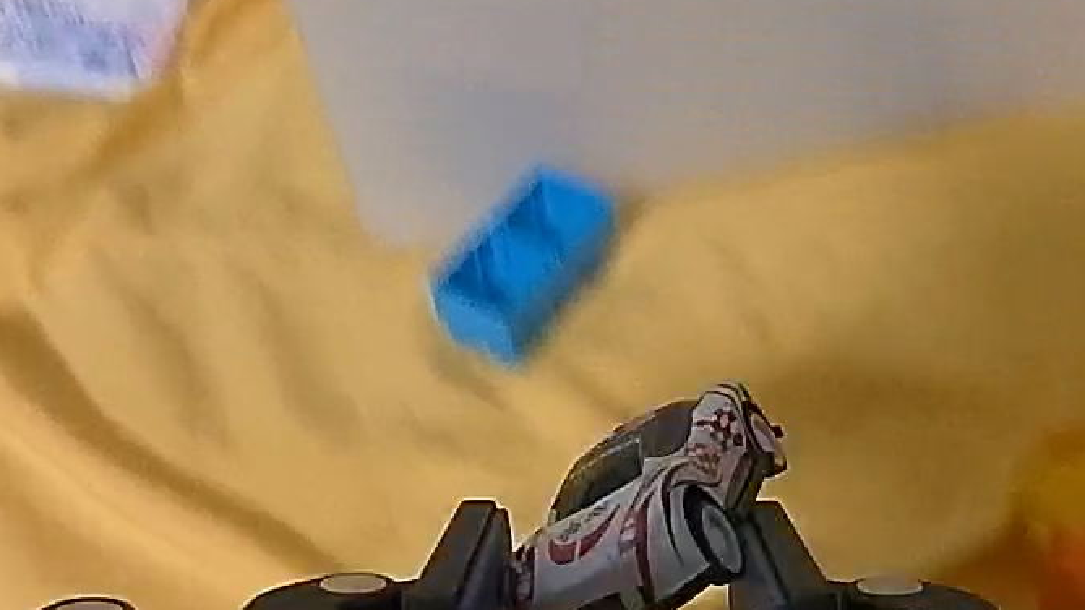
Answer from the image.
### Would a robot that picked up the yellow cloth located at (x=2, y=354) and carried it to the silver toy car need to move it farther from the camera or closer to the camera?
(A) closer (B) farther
A

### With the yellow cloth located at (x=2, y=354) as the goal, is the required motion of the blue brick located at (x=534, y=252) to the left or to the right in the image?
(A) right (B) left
B

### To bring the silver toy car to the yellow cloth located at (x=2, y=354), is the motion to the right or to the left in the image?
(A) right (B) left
B

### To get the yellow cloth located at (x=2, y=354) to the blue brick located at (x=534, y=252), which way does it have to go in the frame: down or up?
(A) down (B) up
B

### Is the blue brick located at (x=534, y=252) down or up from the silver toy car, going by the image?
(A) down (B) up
B

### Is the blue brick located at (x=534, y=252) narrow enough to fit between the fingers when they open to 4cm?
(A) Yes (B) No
A

